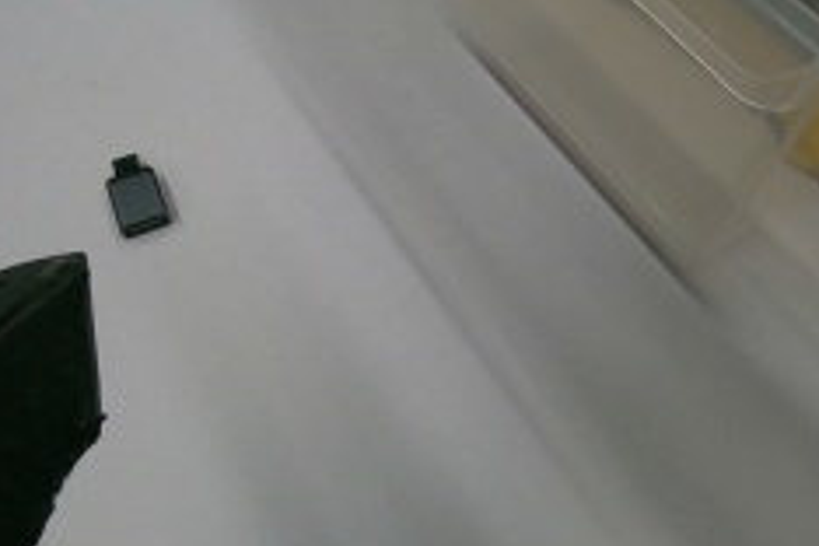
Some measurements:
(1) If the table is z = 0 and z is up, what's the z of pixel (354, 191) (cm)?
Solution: 0.0
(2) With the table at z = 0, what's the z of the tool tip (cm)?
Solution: 9.1
